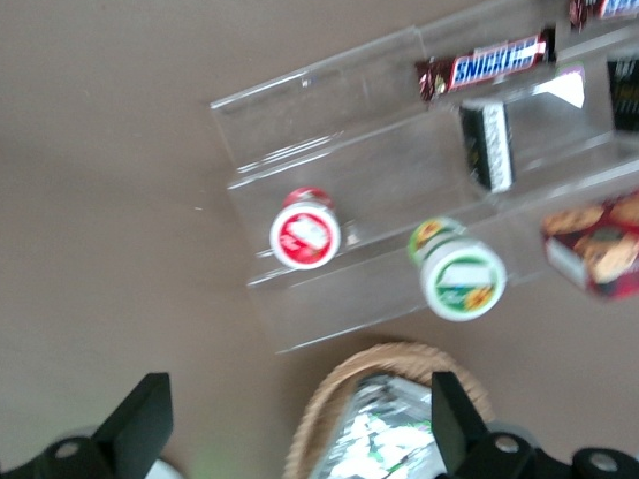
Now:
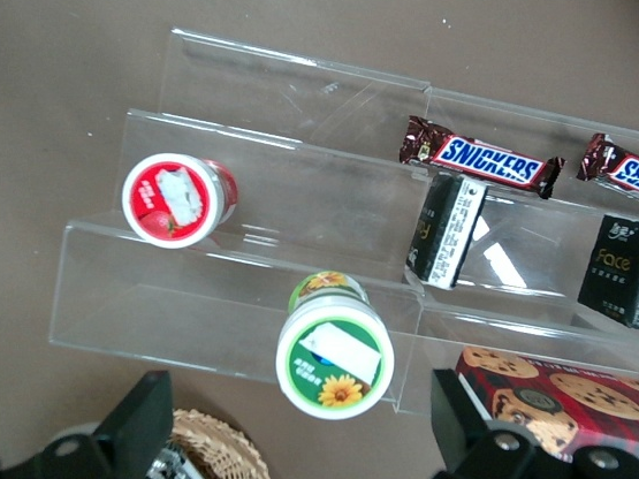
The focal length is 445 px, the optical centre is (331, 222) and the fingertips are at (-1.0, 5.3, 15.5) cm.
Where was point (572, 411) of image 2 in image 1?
[634, 230]
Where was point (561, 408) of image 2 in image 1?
[626, 230]
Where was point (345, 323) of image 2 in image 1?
[459, 261]
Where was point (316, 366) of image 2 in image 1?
[454, 293]
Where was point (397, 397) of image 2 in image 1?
[515, 271]
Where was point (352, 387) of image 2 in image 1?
[483, 291]
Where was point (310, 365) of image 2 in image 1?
[450, 294]
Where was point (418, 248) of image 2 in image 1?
[475, 168]
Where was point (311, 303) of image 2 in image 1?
[432, 258]
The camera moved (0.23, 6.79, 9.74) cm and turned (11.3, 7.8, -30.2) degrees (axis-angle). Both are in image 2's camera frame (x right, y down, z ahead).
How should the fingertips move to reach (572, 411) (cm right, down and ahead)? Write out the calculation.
Same point in image 1: (634, 230)
Lens distortion: small
Without the rotation = (634, 230) rotated by (-11.3, -7.8, 30.2) degrees = (503, 446)
Shift in x = 503 - 572 = -69 px
Pixels from centre = 503 - 331 = 172 px
Depth = (focal length * move right - pixels from centre * move ahead) / shift = (445 * 0.23 - 172 * 9.74) / (-69) = (102.35 - 1675.28) / (-69) = -1572.93 / (-69) = 22.8 cm
Right of the camera: about 12.5 cm
Down from the camera: about 9.8 cm
Offset = (right, down, depth) - fingertips = (12.5, 9.8, 22.8) - (-1.0, 5.3, 15.5) = (13.5, 4.5, 7.3) cm
Between the fingers? no
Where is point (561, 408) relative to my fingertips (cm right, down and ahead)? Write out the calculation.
Same point in image 1: (626, 230)
Lens distortion: small
Without the rotation = (626, 230) rotated by (-11.3, -7.8, 30.2) degrees = (497, 443)
Shift in x = 497 - 561 = -64 px
Pixels from centre = 497 - 331 = 166 px
Depth = (focal length * move right - pixels from centre * move ahead) / shift = (445 * 0.23 - 166 * 9.74) / (-64) = (102.35 - 1616.84) / (-64) = -1514.49 / (-64) = 23.7 cm
Right of the camera: about 12.4 cm
Down from the camera: about 10.0 cm
Offset = (right, down, depth) - fingertips = (12.4, 10.0, 23.7) - (-1.0, 5.3, 15.5) = (13.4, 4.7, 8.2) cm
Between the fingers? no
